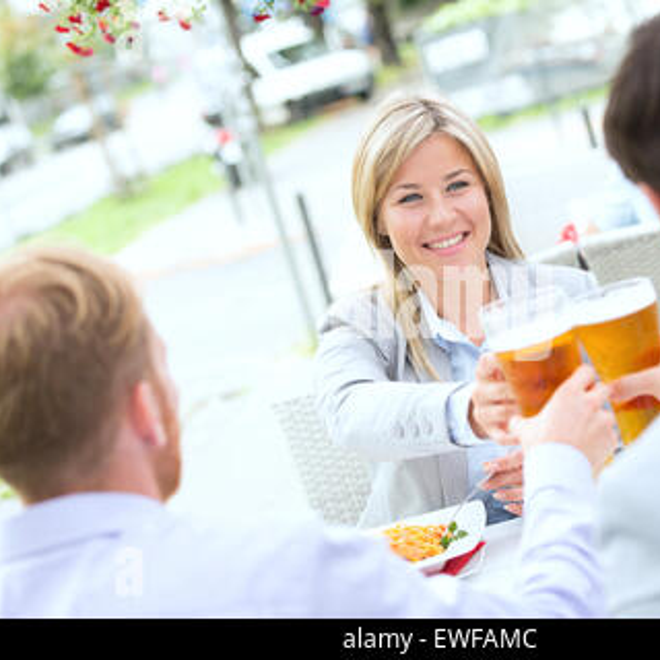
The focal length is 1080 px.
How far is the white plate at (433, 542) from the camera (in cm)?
207.1
